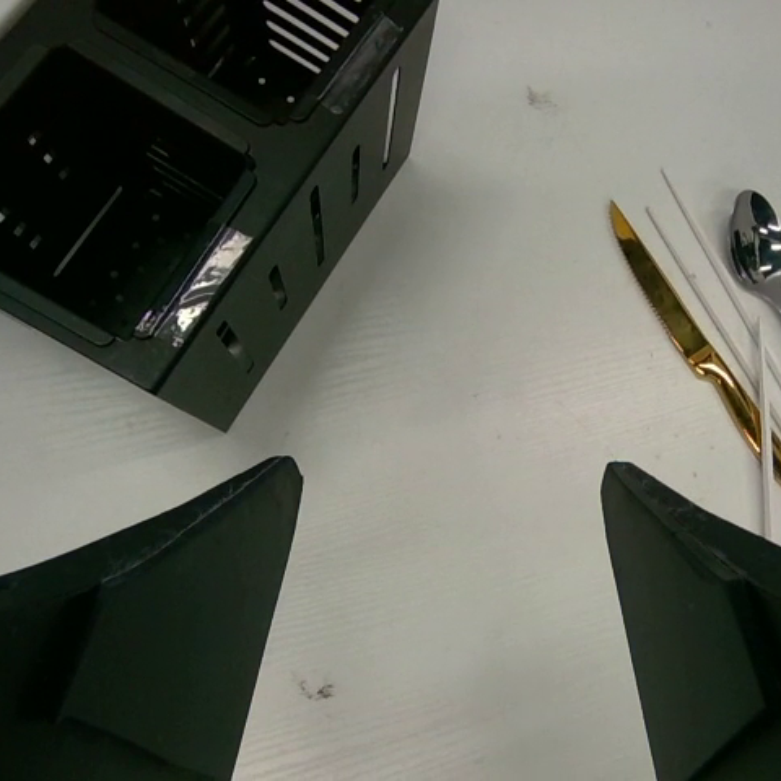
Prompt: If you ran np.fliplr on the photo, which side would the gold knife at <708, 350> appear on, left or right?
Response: left

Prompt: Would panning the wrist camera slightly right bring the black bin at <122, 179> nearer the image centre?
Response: no

